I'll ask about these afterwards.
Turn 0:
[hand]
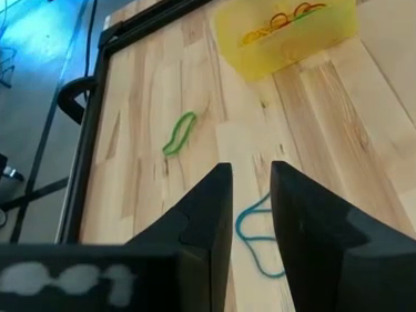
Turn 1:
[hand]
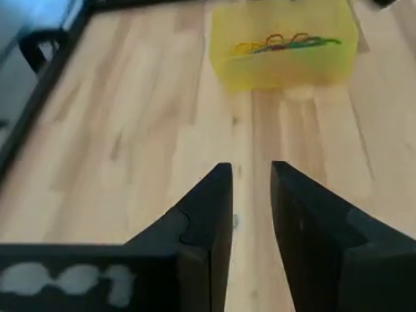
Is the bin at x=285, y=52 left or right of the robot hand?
right
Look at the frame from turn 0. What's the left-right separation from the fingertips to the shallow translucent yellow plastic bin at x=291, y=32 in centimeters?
right: 7.8 cm
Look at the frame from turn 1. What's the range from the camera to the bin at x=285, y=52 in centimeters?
43.9 cm
